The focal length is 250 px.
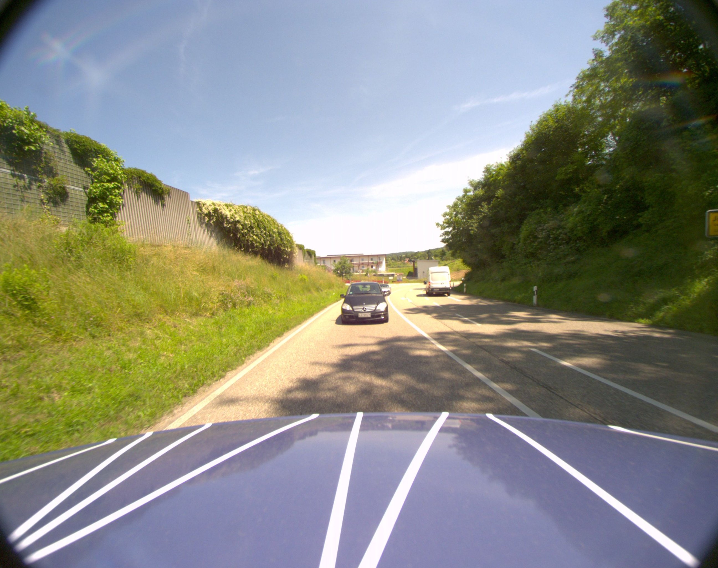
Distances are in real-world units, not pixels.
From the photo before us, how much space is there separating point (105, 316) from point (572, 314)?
48.7 ft

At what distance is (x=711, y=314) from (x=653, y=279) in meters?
3.25

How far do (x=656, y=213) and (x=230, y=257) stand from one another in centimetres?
2062

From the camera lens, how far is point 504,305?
14.1 metres

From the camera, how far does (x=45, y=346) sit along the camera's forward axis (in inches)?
166

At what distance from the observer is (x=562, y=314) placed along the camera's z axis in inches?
406

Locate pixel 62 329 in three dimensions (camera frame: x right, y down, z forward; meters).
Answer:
(-5.25, 0.75, 4.44)

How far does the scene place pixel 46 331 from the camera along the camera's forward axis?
4.31 meters

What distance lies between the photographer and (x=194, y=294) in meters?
8.85

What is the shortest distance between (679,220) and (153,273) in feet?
60.6

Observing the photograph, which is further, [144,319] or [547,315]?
[547,315]

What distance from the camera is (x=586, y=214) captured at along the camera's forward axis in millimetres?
14368

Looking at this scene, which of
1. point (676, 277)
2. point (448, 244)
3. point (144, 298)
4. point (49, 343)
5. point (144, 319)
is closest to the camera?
point (49, 343)

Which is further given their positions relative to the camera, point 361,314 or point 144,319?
point 361,314

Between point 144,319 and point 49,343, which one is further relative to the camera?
point 144,319

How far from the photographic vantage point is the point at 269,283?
52.7ft

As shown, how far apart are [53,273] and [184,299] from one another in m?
2.72

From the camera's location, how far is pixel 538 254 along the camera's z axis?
19.5 meters

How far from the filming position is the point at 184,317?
759 centimetres

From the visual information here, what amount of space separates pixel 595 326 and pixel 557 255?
437 inches

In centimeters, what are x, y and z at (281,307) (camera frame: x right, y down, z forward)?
(-423, 114, 1361)

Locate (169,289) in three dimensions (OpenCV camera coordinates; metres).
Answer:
(-5.83, 0.09, 7.71)

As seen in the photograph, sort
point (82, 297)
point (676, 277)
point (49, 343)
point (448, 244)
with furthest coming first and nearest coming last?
point (448, 244), point (676, 277), point (82, 297), point (49, 343)
